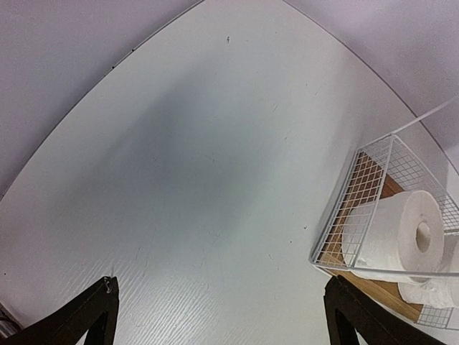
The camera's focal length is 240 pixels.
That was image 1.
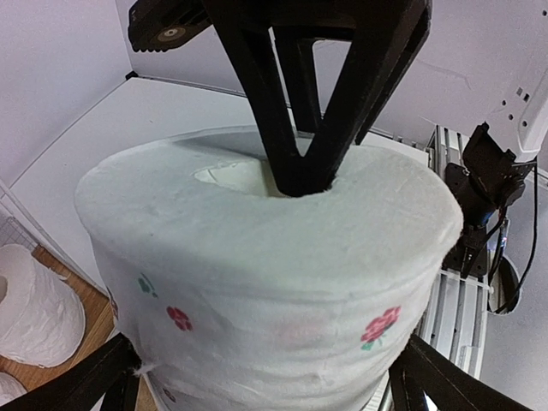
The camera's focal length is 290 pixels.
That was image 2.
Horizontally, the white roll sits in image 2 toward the left.
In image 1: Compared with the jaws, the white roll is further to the right in the image.
